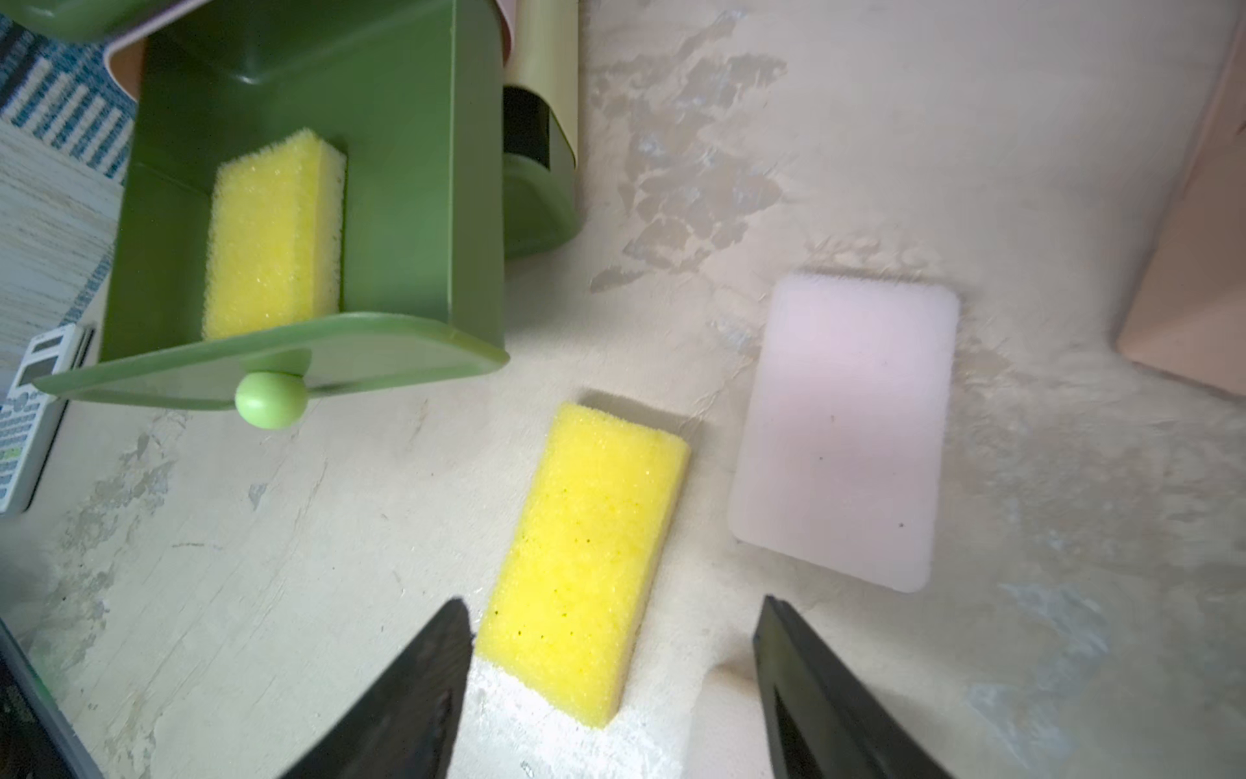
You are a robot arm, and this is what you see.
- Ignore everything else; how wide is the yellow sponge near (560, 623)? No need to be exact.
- around 7 centimeters
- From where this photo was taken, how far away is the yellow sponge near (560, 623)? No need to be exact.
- around 19 centimeters
